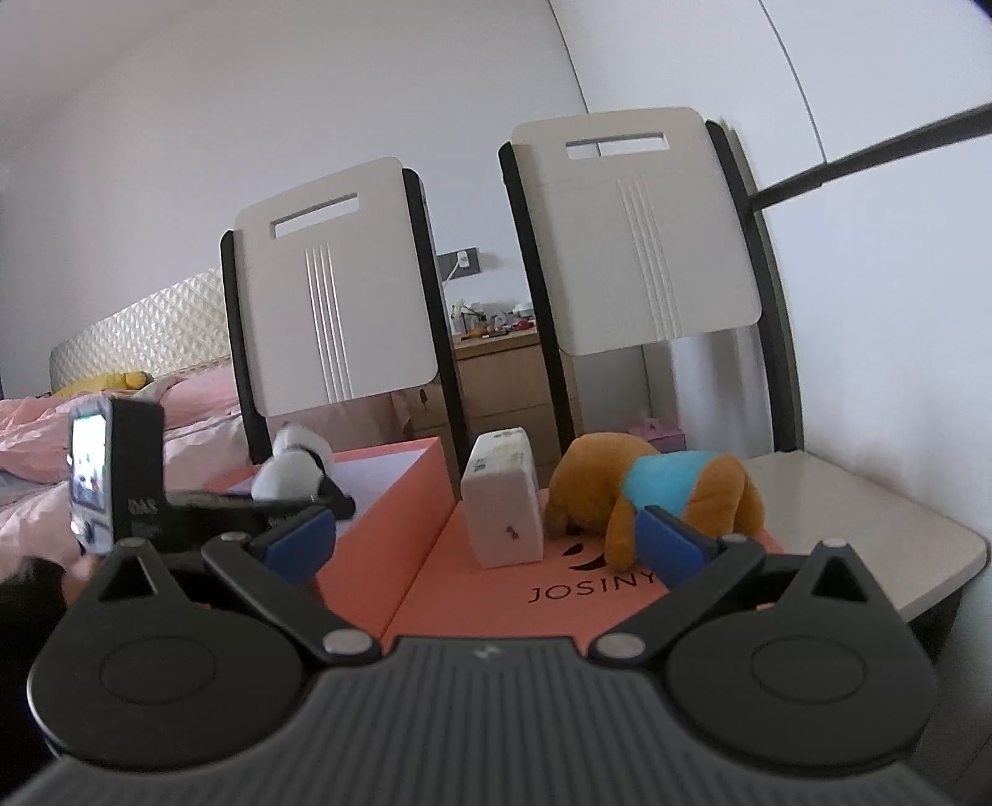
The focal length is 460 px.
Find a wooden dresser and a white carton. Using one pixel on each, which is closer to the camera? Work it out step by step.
Wooden dresser: at (502, 372), depth ≈ 103.5 cm
White carton: at (502, 508), depth ≈ 35.5 cm
Comparison: 35.5 < 103.5
Answer: white carton
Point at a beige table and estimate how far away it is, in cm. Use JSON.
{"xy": [868, 521], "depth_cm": 30.1}
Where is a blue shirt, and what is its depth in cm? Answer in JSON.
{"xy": [657, 490], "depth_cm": 31.4}
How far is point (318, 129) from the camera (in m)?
1.352
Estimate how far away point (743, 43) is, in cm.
38.9
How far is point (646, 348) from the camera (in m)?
1.391
